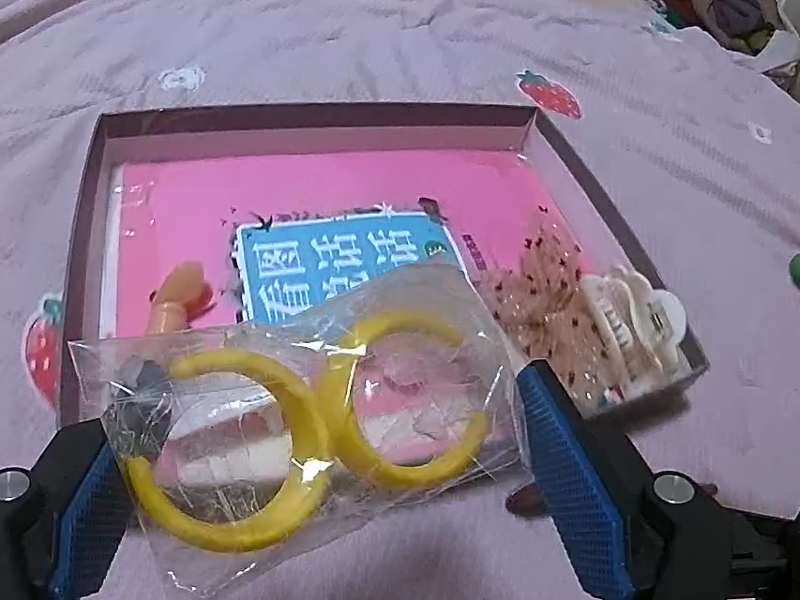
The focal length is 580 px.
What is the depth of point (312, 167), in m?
0.370
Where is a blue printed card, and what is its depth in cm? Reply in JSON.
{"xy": [294, 262], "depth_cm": 31.0}
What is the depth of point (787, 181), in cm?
45.0
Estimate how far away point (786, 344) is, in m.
0.309
